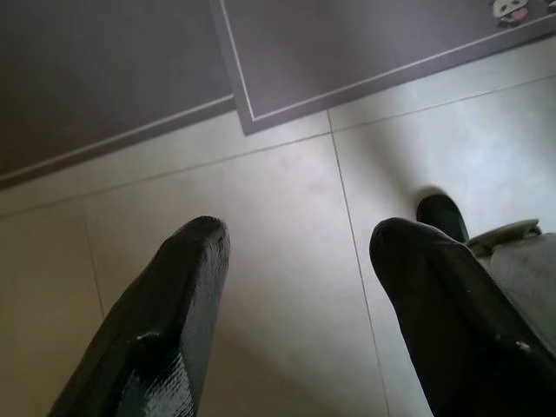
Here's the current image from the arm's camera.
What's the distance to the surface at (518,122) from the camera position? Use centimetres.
55.2 centimetres
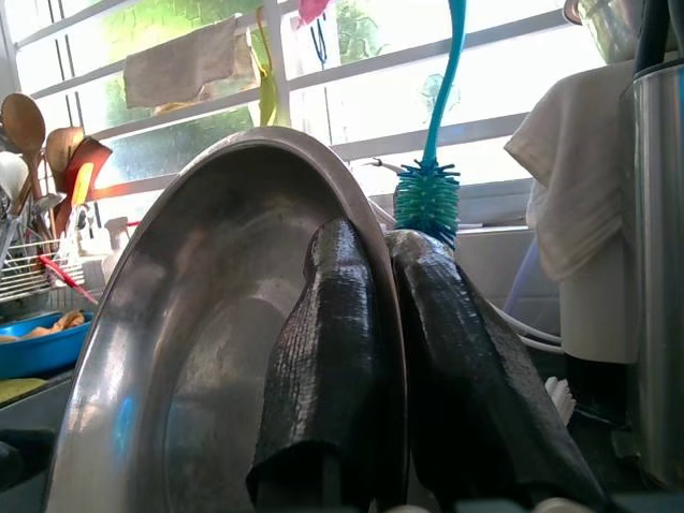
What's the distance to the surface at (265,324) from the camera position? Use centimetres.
17.5 centimetres
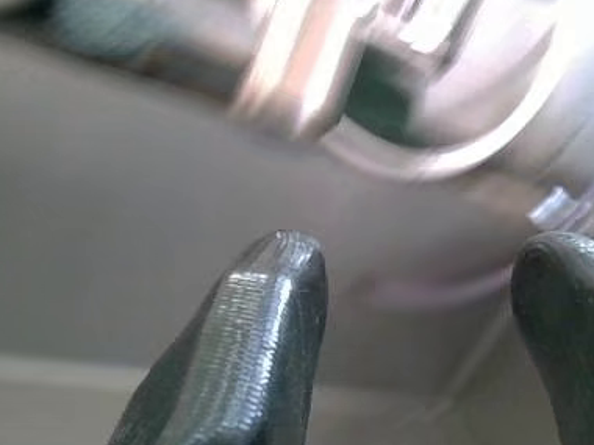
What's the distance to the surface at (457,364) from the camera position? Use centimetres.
51.4 centimetres
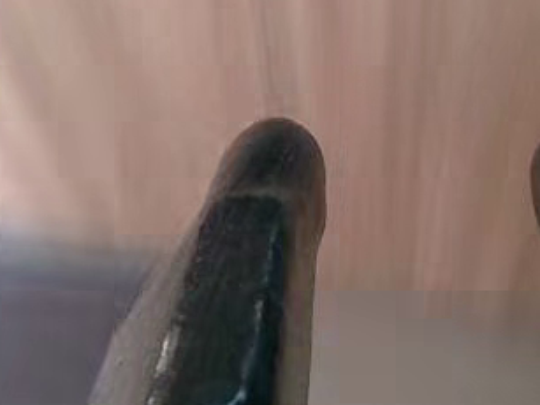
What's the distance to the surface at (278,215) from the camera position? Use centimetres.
7.0 centimetres
